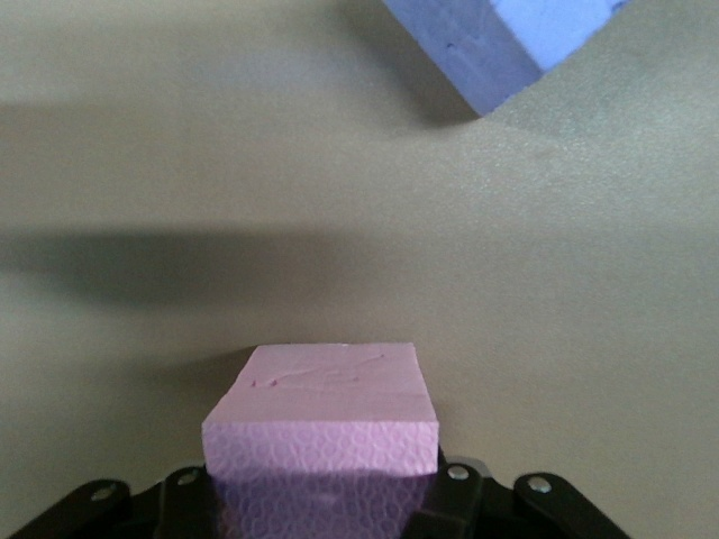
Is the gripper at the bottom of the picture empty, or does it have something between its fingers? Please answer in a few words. Something between its fingers
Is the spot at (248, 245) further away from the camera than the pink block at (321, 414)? Yes.
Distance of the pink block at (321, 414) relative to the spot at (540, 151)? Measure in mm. Close to 118 mm.
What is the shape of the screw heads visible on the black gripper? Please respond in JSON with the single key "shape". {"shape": "round"}
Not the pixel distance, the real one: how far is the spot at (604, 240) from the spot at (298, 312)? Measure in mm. Just about 117 mm.
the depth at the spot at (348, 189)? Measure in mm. Around 159 mm.
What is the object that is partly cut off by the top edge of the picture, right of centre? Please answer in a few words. A blue block
